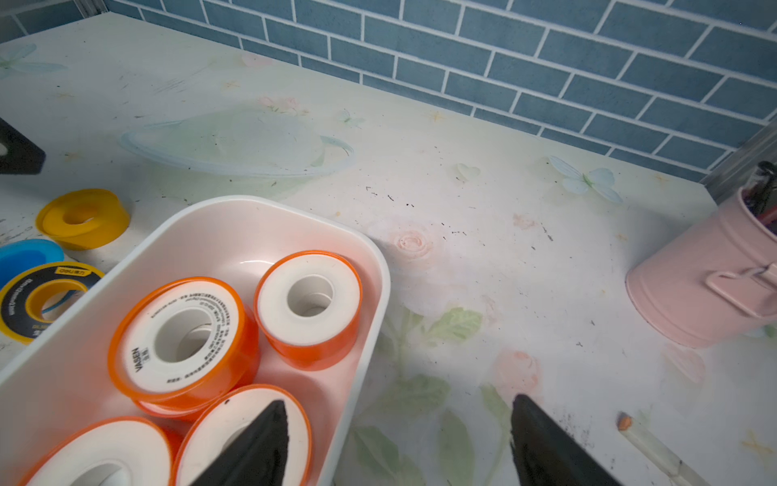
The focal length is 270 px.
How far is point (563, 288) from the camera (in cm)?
29.3
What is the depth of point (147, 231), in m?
0.267
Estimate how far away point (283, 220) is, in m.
0.226
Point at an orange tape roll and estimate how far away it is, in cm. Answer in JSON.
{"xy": [308, 290], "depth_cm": 21.3}
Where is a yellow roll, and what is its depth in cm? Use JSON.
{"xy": [85, 218], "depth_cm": 25.2}
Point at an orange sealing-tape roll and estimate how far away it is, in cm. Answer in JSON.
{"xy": [122, 448], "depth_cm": 15.2}
